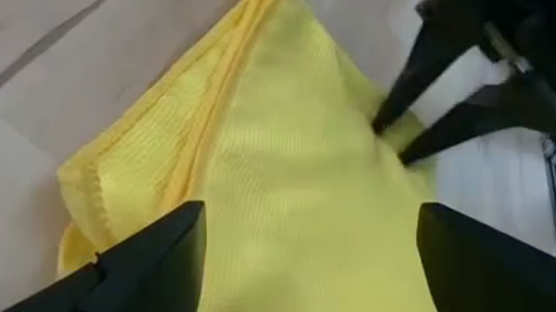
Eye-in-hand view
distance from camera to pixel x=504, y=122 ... 0.244 m
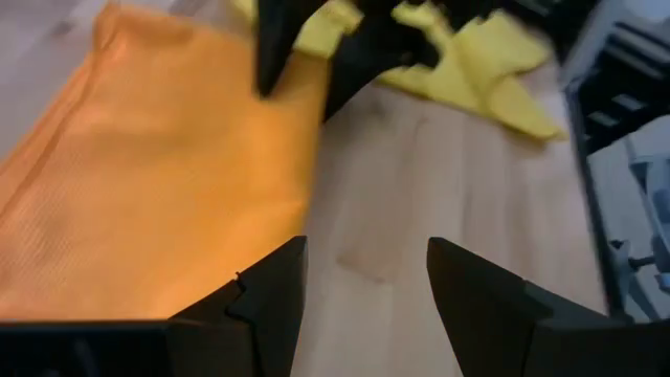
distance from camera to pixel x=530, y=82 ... 0.391 m
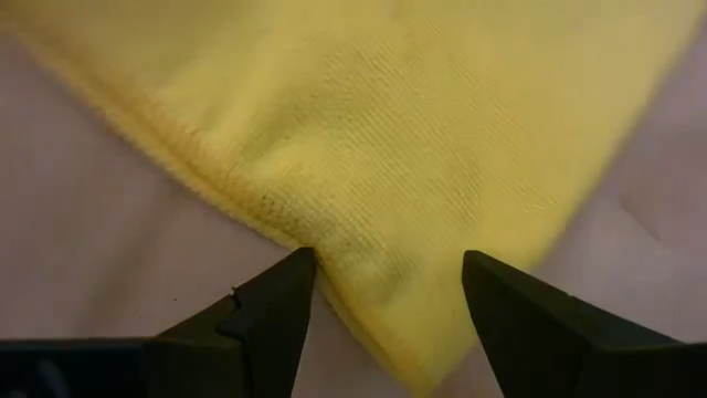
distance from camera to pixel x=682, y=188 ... 0.155 m
